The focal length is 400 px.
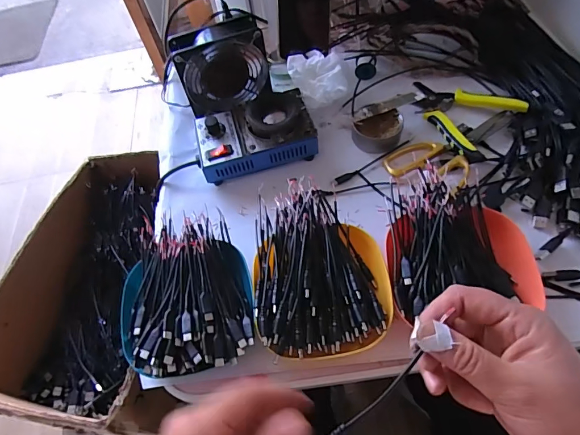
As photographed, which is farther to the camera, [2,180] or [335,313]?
[2,180]

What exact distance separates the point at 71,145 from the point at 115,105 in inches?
8.06

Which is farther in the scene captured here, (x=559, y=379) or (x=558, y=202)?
(x=558, y=202)

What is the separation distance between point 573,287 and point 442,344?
0.262 metres

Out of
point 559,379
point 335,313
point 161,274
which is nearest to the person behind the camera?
point 559,379

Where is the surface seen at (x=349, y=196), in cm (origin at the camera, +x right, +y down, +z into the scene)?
(7.2, -2.5, 49.7)

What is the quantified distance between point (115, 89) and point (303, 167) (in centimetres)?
118.3

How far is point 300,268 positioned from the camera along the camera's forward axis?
1.321 ft

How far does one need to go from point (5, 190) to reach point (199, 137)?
1.091 meters

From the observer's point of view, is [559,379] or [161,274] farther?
[161,274]

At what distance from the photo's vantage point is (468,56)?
0.572 m

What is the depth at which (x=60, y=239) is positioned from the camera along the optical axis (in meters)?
0.722

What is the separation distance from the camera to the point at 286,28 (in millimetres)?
1191

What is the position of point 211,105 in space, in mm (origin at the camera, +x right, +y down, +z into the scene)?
(-112, -159, 570)

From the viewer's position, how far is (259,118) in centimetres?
50.6

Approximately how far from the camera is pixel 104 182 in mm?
783

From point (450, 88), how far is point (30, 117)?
147.6cm

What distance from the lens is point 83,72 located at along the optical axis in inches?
59.62

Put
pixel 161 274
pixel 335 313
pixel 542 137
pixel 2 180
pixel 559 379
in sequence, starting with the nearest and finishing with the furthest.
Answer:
pixel 559 379 < pixel 335 313 < pixel 161 274 < pixel 542 137 < pixel 2 180

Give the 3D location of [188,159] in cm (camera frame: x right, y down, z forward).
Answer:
(-14.3, -8.1, 56.0)

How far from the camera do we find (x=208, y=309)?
39.2cm

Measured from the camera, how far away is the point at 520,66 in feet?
1.802

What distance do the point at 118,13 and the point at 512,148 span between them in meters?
1.714
